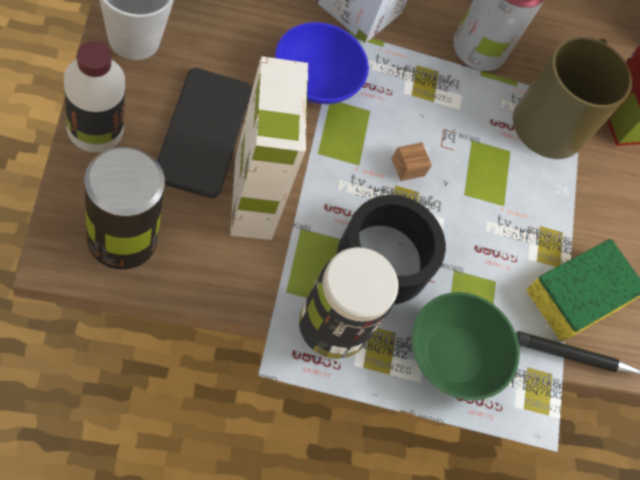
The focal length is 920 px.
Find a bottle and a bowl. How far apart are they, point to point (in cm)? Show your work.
Bottle: at (94, 98), depth ≈ 83.1 cm
Bowl: at (326, 60), depth ≈ 101.2 cm
Difference in the image plane ≈ 22.3 cm
Depth difference = 101.2 - 83.1 = 18.1 cm
Straight-line distance = √(difference in the image plane² + depth difference²) = √(22.3² + 18.1²) = 28.7 cm
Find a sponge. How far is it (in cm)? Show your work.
Position in the image: (585, 289)
Edges: (542, 314), (629, 263)
Span in pixels = √((629 - 542)² + (314 - 263)²) = 101 px
Real span ≈ 10.6 cm
Distance from the camera = focal length · real span / span in pixels = 920 · 10.6 / 101 = 96.6 cm
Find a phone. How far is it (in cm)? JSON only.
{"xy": [203, 132], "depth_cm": 93.6}
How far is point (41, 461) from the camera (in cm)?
154.4
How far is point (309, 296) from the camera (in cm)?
83.1
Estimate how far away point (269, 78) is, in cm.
77.9
